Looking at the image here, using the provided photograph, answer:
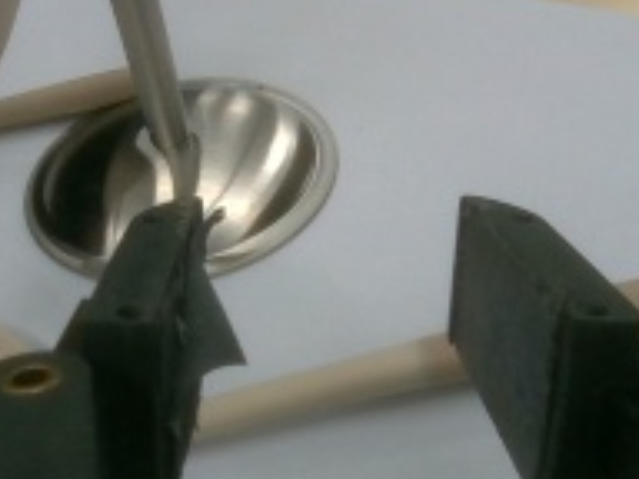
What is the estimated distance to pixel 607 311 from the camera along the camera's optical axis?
75mm

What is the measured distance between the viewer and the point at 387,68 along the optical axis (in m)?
0.391

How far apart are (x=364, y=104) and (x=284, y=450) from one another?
0.628ft

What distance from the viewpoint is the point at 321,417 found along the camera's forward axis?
247 millimetres

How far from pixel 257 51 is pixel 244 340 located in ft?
0.658

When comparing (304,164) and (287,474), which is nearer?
(287,474)

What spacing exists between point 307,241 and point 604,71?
18.7cm

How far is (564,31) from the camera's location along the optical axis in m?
0.405

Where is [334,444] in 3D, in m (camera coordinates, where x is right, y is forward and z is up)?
(0.004, 0.240, -0.067)

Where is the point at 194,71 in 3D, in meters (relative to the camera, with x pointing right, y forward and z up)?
(-0.071, 0.400, 0.095)

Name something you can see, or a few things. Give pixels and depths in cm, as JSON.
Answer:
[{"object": "beige skimmer", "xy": [394, 364], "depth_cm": 24.2}]

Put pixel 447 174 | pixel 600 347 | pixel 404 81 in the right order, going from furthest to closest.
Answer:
pixel 404 81 → pixel 447 174 → pixel 600 347

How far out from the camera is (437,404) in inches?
9.79

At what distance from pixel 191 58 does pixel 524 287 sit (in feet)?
1.178

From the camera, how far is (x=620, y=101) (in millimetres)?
358

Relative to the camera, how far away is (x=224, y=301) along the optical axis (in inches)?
11.24

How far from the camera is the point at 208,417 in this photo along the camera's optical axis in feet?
0.781

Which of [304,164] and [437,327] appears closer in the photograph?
[437,327]
